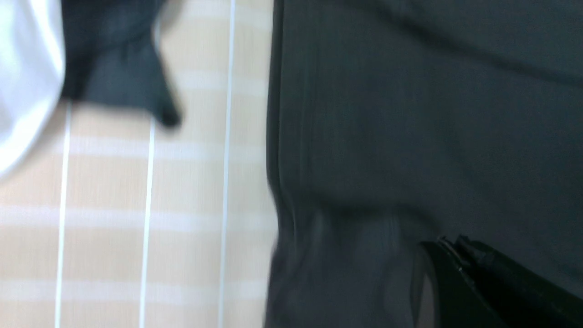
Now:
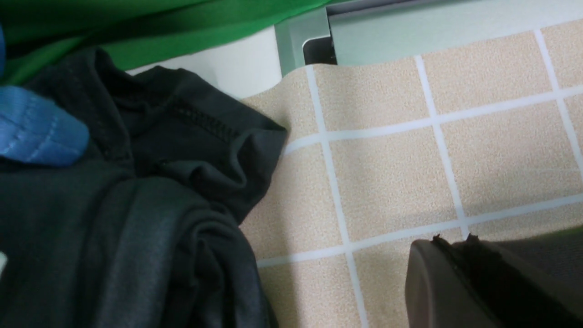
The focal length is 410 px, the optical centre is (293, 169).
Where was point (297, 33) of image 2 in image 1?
out of view
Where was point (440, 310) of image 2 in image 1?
on the gripper
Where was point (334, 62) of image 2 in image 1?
out of view
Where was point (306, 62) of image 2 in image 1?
out of view
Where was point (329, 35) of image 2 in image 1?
out of view
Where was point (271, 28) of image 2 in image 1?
out of view
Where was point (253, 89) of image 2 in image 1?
out of view
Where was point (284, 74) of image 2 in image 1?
out of view
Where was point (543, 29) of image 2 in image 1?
out of view
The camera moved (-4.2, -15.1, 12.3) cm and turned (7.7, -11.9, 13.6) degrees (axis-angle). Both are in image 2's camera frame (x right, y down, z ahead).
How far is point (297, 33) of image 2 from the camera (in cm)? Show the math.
Same point in image 1: out of view, so can't triangulate
Depth by eye: about 16.9 cm
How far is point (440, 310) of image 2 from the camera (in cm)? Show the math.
Same point in image 1: it moves with the camera, so can't triangulate
Depth by eye: about 8.4 cm
